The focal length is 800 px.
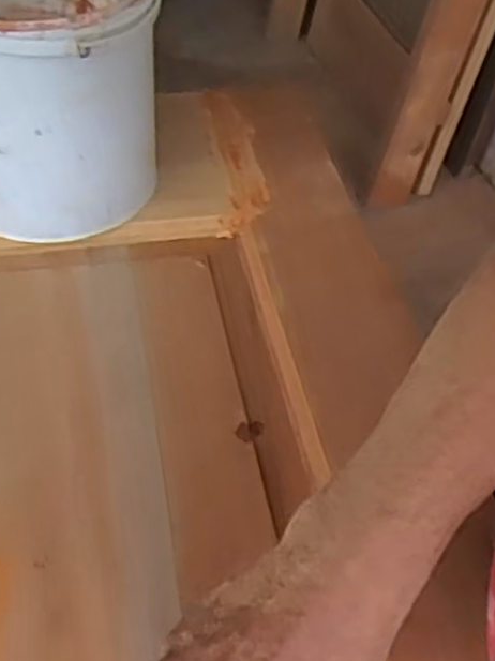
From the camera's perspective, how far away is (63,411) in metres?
0.53

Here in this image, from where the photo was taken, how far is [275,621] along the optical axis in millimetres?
323

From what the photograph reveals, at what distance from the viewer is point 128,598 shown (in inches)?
17.85

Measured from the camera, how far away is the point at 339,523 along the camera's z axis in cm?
33.2

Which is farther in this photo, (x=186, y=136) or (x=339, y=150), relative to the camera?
(x=339, y=150)

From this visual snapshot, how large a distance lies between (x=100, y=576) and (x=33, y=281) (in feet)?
0.82

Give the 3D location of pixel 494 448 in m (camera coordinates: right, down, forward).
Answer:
(0.099, 0.047, 0.332)

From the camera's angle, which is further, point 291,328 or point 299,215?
point 299,215

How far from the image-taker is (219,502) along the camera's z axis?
1.643 feet

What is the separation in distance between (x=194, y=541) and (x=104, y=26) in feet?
1.09

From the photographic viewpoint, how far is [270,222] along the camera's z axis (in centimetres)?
67.1

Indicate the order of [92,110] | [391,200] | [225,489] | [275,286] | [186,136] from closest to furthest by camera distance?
[225,489], [92,110], [275,286], [186,136], [391,200]

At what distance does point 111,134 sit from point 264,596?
375 mm

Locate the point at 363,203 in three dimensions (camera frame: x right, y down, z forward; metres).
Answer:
(0.282, -0.311, 1.947)

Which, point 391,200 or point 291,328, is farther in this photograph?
point 391,200

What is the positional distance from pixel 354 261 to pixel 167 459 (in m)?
0.23

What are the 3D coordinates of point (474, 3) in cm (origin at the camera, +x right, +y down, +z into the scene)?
(45.0, -64.8, 156.3)

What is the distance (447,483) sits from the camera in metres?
0.33

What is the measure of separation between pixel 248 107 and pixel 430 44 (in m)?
0.92

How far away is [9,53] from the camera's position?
0.51 meters

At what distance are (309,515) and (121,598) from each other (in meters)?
0.16

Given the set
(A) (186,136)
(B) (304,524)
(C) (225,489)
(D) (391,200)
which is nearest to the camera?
(B) (304,524)

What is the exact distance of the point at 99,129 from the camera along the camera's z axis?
57.7 centimetres
